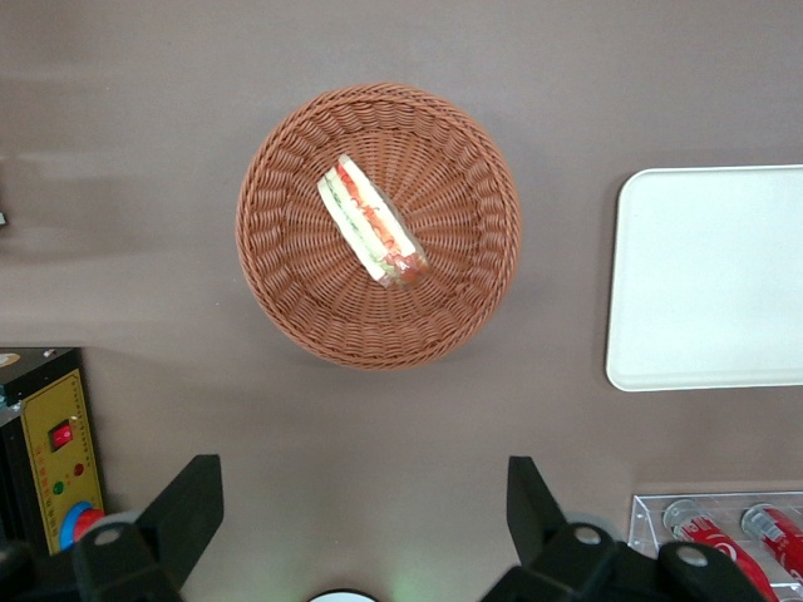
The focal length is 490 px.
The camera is 55.9 cm above the table.
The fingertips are 41.2 cm off the table.
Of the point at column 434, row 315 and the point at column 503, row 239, the point at column 434, row 315 is lower.
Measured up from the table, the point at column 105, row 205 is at 0.0 cm.
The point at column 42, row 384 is 7.6 cm above the table.
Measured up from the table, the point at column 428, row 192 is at 1.6 cm.
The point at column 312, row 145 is 1.9 cm above the table.
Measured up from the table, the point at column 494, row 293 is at 5.7 cm.
